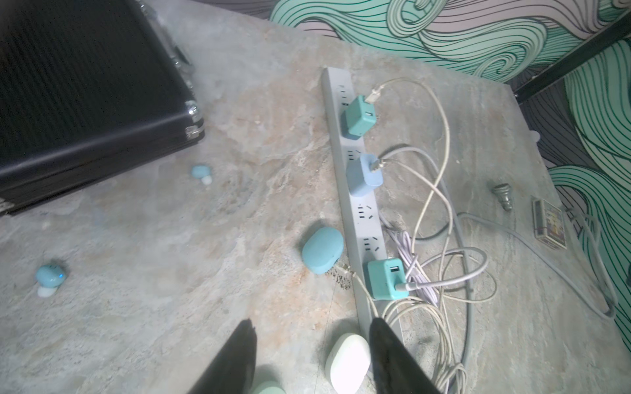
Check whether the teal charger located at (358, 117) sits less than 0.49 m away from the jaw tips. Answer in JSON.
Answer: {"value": true}
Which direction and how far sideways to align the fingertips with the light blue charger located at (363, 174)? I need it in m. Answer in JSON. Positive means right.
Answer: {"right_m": 0.067}
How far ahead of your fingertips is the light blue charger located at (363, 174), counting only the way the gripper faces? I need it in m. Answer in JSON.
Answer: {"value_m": 0.204}
